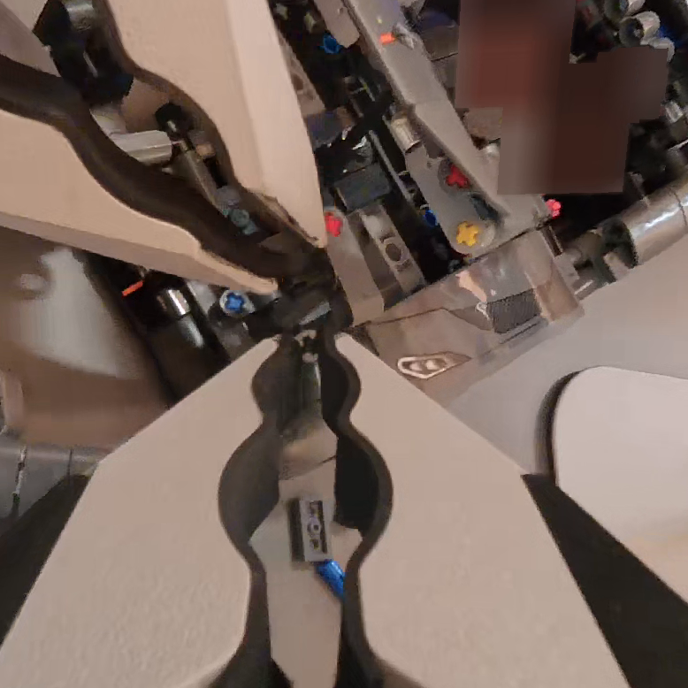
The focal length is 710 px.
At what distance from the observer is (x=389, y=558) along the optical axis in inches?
3.16

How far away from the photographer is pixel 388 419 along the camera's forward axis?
10.6 centimetres

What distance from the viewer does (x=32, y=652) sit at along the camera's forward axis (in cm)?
6.6

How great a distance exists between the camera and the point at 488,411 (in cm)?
21.9

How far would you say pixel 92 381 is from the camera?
162mm

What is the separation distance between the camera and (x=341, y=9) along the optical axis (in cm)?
14.8

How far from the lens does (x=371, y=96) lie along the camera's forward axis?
0.156m
